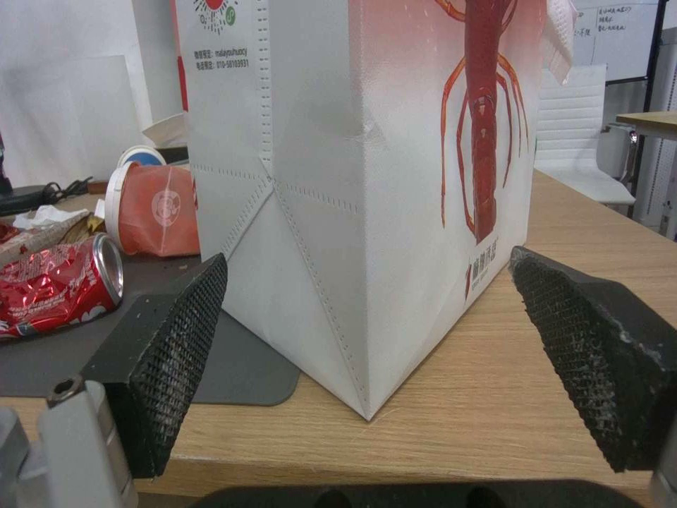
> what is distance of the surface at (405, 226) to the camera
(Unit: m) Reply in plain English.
It's 0.181 m away.
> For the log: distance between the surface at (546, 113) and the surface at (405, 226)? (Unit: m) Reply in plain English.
It's about 2.451 m.
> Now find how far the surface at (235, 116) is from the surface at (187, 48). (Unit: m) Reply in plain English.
Straight line: 0.064 m.
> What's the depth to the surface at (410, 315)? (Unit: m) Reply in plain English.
Depth: 0.197 m.
